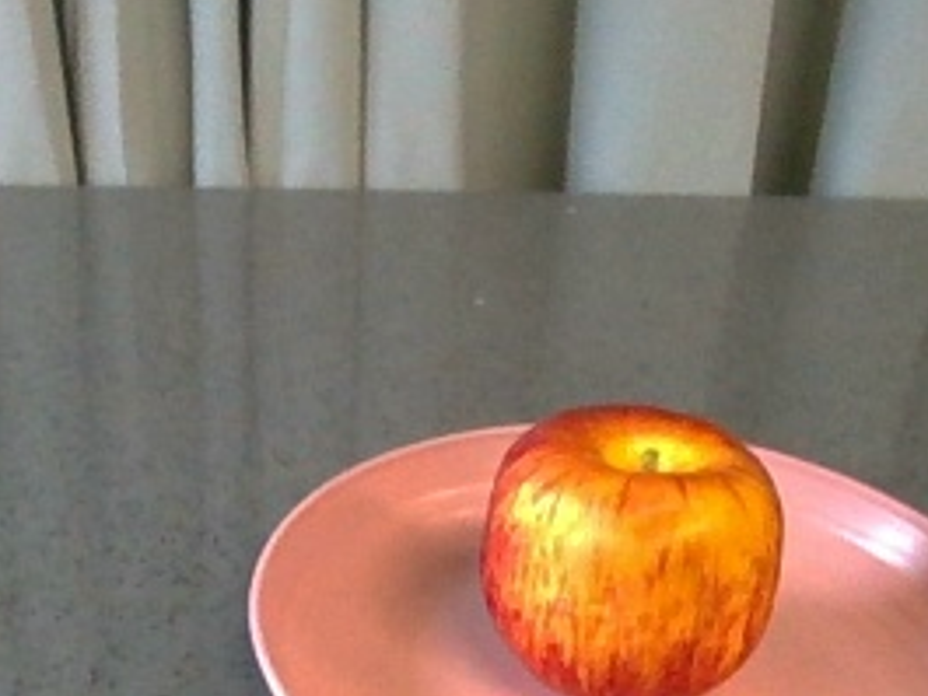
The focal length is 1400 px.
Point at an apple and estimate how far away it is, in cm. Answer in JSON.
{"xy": [635, 526], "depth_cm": 31.0}
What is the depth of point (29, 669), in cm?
36.3
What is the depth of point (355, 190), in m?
0.717
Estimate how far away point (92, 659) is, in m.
0.366
